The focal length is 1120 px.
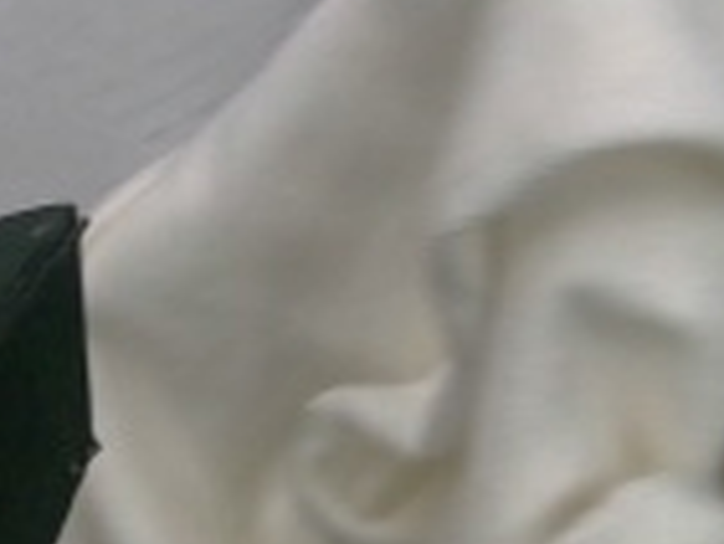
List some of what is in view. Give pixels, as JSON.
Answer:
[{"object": "cream cloth", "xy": [516, 115]}]

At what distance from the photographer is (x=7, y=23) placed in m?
0.252

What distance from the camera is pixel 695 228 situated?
9.4cm

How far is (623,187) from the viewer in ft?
0.311

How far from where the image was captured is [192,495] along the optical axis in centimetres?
14.9

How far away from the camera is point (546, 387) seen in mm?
94

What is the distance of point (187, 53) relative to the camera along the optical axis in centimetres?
24.2

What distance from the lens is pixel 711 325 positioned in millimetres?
94

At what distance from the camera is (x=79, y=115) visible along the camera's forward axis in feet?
0.768
